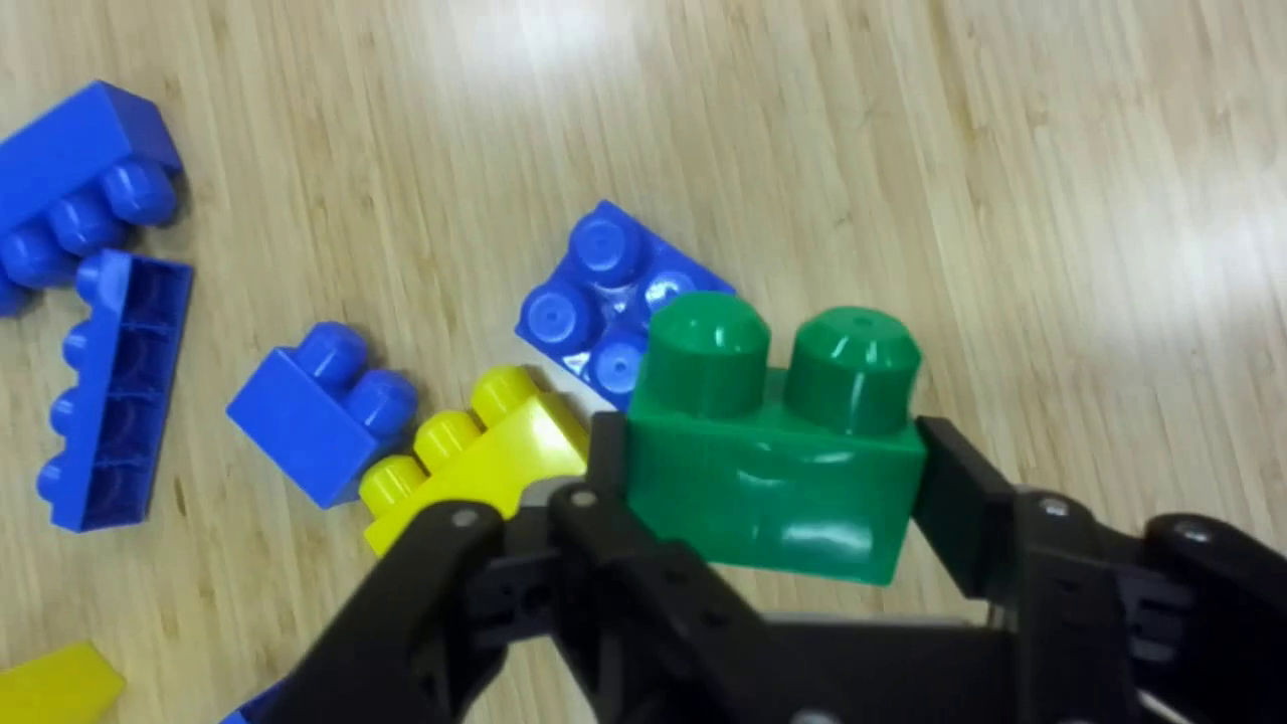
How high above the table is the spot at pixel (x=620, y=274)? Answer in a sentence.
Its height is 0.052 m.

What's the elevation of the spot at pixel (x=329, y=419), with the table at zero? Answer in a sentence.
It's 0.031 m up.

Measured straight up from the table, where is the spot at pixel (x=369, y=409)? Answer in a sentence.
It's 0.029 m up.

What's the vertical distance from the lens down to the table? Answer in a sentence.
The camera is at 0.311 m.

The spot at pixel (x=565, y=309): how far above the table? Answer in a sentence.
Its height is 0.058 m.

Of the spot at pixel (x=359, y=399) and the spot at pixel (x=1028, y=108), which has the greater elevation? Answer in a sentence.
It's the spot at pixel (x=359, y=399).

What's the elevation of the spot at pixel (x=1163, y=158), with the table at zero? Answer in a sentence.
Its height is 0.000 m.

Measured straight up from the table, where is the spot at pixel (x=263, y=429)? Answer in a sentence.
Its height is 0.029 m.

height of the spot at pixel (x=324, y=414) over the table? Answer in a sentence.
Its height is 0.031 m.

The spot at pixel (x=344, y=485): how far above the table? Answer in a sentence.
Its height is 0.028 m.

